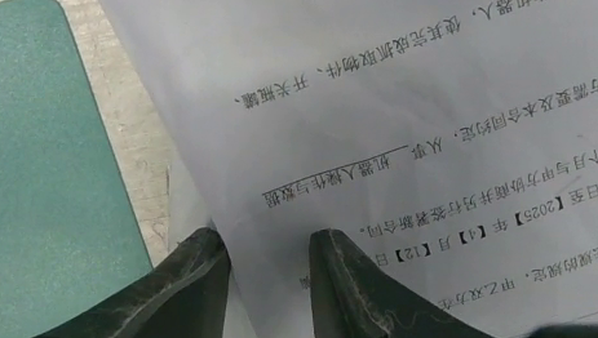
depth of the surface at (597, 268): 15.4 cm
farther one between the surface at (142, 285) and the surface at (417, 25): the surface at (417, 25)
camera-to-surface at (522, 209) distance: 14.9 cm
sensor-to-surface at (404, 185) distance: 14.7 cm
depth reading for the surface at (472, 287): 15.4 cm
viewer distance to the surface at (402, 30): 13.6 cm
